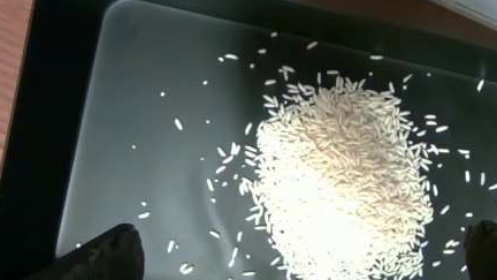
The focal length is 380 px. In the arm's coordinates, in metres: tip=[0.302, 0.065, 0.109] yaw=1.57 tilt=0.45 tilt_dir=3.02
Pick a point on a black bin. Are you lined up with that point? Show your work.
Black bin: at (46, 75)
Where the gripper would land: (287, 167)
Gap right in the image ≈ -0.117 m
Gap up in the image ≈ 0.048 m
Image right, in the arm's axes = (cos(yaw), sin(yaw)) = (cos(1.57), sin(1.57)) = (0.001, 1.000)
Image up, in the arm's axes = (-sin(yaw), cos(yaw)) = (-1.000, 0.001)
Move = gap right · image right + gap up · image up = -0.117 · (0.001, 1.000) + 0.048 · (-1.000, 0.001) = (-0.048, -0.117) m
New position = tip + move = (0.302, 0.065) + (-0.048, -0.117) = (0.254, -0.052) m
Distance to move = √((-0.048)² + (-0.117)²) = 0.126 m
Lined up (within 0.02 m)? 0.126 ≥ 0.02, so no
